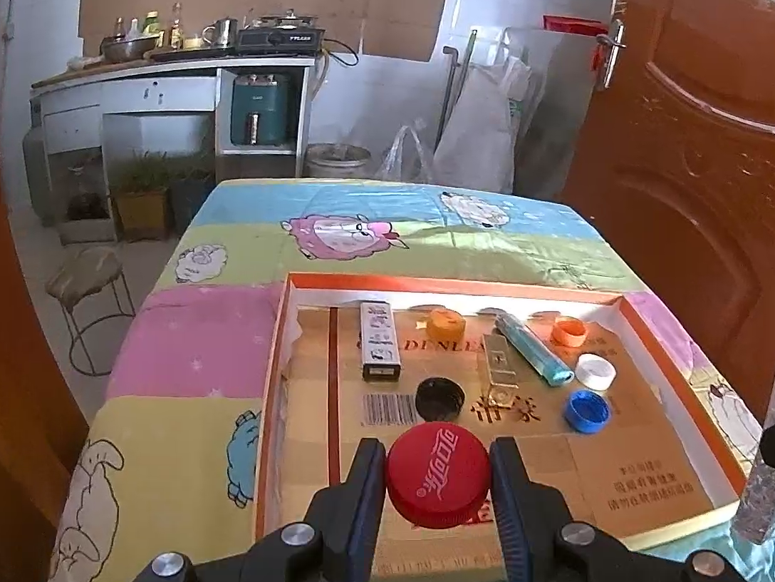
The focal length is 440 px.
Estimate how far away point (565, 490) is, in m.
0.246
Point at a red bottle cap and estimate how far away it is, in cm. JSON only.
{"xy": [439, 481], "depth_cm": 11.1}
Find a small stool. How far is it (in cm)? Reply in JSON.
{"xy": [85, 277], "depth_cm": 86.7}
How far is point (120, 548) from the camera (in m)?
0.158
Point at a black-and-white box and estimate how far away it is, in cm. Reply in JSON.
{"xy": [379, 341], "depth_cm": 29.9}
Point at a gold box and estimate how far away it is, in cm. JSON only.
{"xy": [498, 371], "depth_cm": 31.2}
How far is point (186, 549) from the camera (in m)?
0.172
